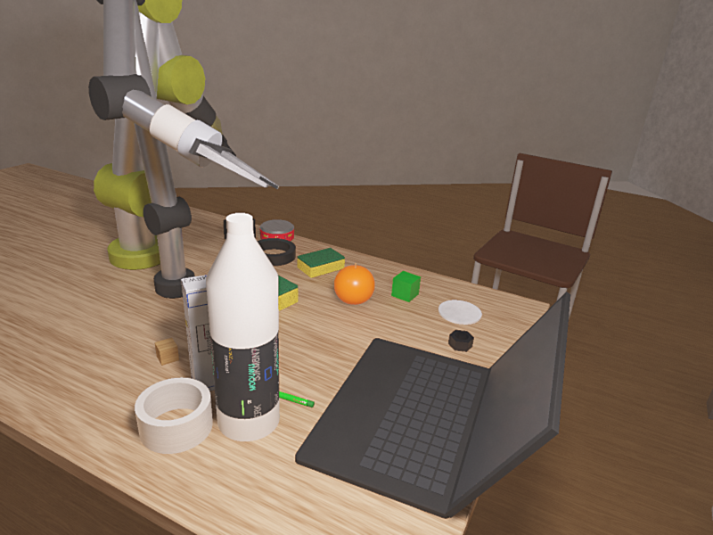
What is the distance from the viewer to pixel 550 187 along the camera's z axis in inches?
97.90

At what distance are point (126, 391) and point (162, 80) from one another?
24.88 inches

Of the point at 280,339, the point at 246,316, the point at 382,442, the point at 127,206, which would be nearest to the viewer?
the point at 246,316

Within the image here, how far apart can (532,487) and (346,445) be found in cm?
136.8

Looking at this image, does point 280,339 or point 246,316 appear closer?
point 246,316

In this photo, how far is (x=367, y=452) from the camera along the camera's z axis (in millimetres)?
706

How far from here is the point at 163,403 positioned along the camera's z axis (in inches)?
29.98

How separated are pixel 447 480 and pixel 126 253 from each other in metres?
0.82

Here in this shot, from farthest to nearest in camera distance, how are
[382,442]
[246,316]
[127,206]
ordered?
[127,206] → [382,442] → [246,316]

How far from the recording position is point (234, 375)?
678 millimetres

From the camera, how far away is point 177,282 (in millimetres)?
1041

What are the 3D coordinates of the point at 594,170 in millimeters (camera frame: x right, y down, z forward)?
(1057, -429, 2355)

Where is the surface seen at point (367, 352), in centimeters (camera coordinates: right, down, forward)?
(1.9, 14.5, 90.7)

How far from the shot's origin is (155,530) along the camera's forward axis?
63.03 inches

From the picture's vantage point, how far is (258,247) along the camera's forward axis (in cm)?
64.2

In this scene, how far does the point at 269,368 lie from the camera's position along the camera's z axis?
69.5 cm

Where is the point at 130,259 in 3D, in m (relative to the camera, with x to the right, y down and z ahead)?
(-0.481, -0.018, 1.131)

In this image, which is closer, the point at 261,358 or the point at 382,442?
the point at 261,358

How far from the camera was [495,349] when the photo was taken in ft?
3.14

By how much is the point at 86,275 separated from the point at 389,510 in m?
0.82

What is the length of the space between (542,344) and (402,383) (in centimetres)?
22.8

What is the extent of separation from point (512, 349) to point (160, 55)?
2.879ft
